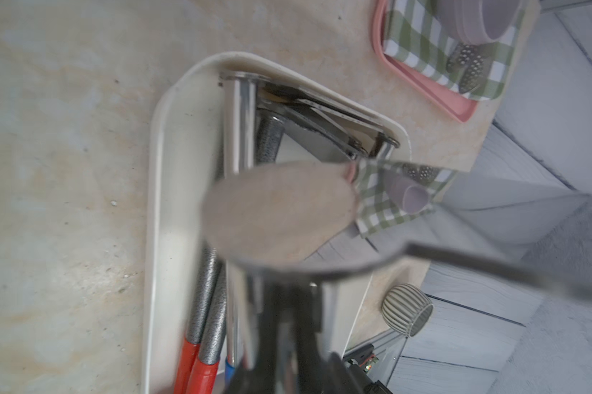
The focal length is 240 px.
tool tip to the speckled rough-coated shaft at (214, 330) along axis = 10.1 cm
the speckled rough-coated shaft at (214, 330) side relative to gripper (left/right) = left
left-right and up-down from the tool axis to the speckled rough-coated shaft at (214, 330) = left: 6.5 cm, down: 10.9 cm
